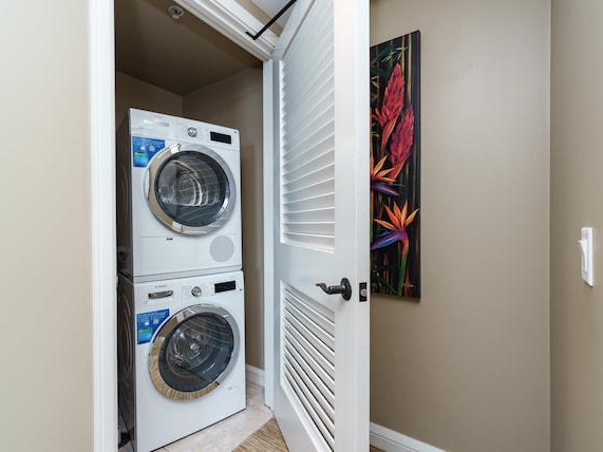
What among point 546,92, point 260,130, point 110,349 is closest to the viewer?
point 110,349

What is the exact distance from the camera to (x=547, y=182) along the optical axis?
1.07 meters

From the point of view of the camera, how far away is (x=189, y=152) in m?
1.50

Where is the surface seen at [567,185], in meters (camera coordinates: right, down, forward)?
(0.80, -0.12, 0.87)

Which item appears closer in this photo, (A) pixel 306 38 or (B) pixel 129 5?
(A) pixel 306 38

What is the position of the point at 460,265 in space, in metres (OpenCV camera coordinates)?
(0.69, 0.17, 1.22)

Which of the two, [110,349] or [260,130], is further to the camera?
[260,130]

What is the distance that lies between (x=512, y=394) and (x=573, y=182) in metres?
0.85

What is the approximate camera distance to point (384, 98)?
136 centimetres

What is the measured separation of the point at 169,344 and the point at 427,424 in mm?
1302

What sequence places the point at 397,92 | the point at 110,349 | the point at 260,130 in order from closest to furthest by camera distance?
the point at 110,349 → the point at 397,92 → the point at 260,130

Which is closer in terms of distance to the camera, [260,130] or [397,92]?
[397,92]

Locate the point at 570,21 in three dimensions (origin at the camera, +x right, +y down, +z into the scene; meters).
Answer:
(0.78, -0.59, 0.83)

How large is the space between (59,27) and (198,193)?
0.94 metres

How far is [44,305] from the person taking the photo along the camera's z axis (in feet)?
2.26

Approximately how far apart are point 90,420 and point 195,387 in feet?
2.54

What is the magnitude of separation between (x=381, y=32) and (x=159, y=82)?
1811 millimetres

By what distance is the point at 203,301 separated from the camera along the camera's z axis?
60.0 inches

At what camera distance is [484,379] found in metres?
1.17

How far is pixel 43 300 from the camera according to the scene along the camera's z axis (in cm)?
69

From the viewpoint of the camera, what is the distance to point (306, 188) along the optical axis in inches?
46.5

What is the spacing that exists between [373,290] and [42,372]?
1251mm

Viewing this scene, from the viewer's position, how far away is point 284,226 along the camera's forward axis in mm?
1474
